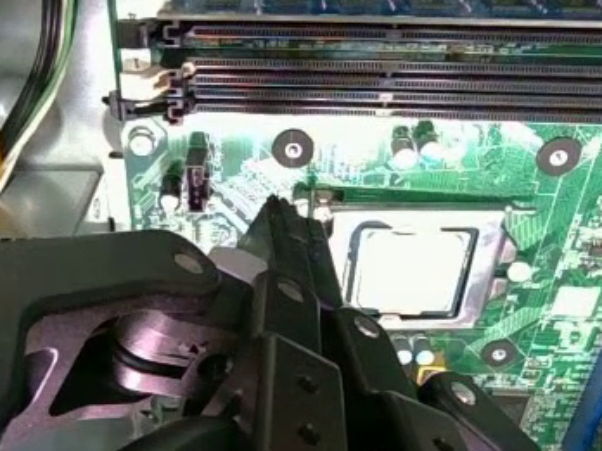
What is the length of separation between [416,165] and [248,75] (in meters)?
0.06

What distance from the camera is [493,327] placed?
23.8cm

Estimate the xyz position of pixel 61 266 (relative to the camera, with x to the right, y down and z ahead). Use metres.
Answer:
(-0.034, 0.006, 0.094)

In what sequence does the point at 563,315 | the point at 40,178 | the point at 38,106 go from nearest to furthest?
the point at 38,106, the point at 40,178, the point at 563,315

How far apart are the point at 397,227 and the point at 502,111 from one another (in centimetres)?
4.4

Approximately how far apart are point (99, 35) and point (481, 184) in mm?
118

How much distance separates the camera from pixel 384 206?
8.20 inches

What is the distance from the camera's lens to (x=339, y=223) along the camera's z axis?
0.21m

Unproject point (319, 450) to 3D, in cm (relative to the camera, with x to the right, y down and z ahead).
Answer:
(0.2, 2.7, 8.1)

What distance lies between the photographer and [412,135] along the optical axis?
200 mm

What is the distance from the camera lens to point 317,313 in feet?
0.40

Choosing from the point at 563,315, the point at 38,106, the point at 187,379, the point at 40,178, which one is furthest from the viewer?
the point at 563,315

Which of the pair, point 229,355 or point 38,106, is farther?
point 38,106

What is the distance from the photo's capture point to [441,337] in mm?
240

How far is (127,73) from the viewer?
17.1 cm

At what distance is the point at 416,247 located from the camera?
21.4 centimetres

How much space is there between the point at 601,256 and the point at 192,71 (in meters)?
0.14

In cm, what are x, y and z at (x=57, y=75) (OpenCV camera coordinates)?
(-6.5, -4.0, 18.0)

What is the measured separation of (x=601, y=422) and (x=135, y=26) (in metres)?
0.20

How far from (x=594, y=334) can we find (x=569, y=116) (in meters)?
0.09

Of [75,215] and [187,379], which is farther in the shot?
[75,215]

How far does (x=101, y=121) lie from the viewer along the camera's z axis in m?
0.20
